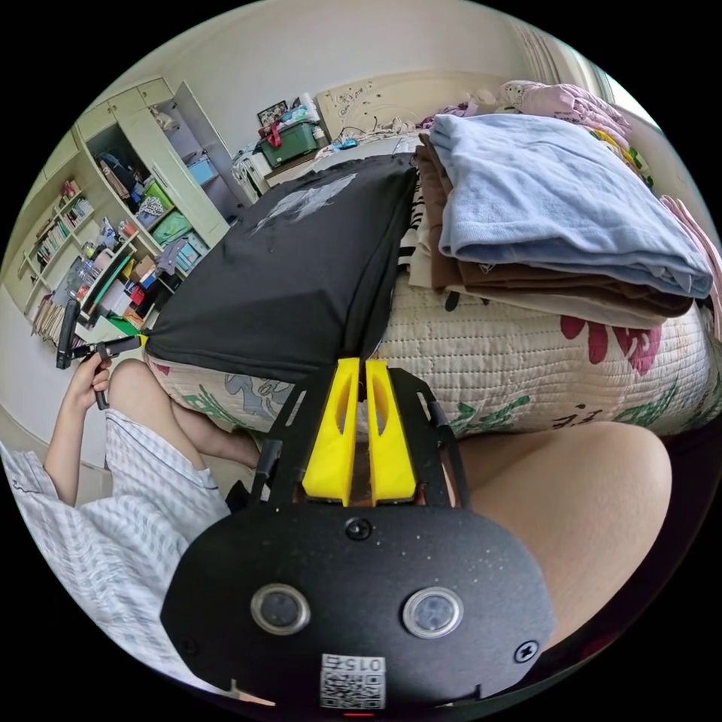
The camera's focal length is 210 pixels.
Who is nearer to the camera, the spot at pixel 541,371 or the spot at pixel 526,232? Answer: the spot at pixel 526,232
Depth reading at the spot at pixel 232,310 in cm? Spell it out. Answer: thirty-two centimetres
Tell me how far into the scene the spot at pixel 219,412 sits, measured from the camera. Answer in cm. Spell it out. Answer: forty-eight centimetres
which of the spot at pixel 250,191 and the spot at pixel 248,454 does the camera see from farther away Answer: the spot at pixel 250,191
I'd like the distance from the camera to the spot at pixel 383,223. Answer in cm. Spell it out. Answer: thirty centimetres
